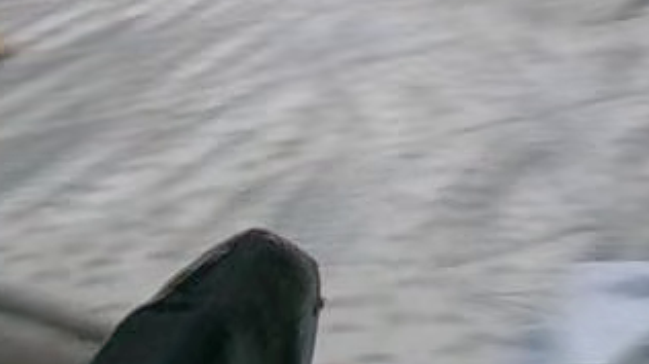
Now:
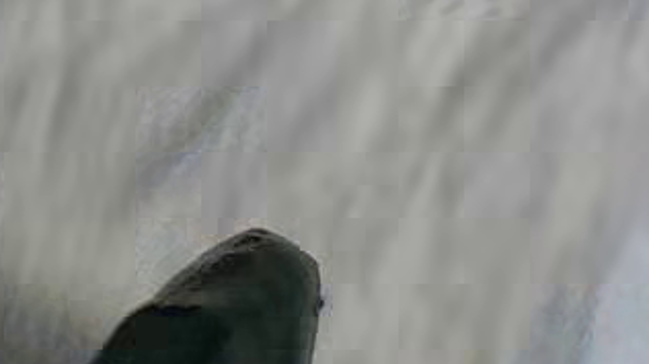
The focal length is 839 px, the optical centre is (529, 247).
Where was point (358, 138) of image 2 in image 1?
[377, 246]
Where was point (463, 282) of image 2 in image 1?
[460, 318]
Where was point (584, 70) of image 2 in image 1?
[513, 200]
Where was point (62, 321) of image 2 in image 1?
out of view
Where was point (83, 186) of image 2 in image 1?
hidden
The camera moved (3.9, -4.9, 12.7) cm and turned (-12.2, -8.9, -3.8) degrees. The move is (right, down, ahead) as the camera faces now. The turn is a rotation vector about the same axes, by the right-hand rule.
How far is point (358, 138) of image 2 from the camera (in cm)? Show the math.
Same point in image 1: (377, 246)
Lens distortion: small
With the camera's turn undone = (377, 246) rotated by (12.2, 8.9, 3.8) degrees = (514, 60)
Parallax in x = 514 - 358 = 156 px
Pixels from centre = 514 - 529 = -15 px
Depth = (focal length × move right - pixels from centre × move ahead) / parallax = (839 × 3.9 - (-15) × 12.7) / 156 = (3272.1 - (-190.5)) / 156 = 3462.6 / 156 = 22.2 cm
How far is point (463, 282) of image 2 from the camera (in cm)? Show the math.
Same point in image 1: (460, 318)
Lens distortion: small
With the camera's turn undone = (460, 318) rotated by (12.2, 8.9, 3.8) degrees = (592, 138)
Parallax in y = 138 - 282 = -144 px
Pixels from centre = 138 - 247 = -109 px
Depth = (focal length × move down - pixels from centre × move ahead) / parallax = (839 × (-4.9) - (-109) × 12.7) / (-144) = (-4111.1 - (-1384.3)) / (-144) = -2726.8 / (-144) = 18.9 cm
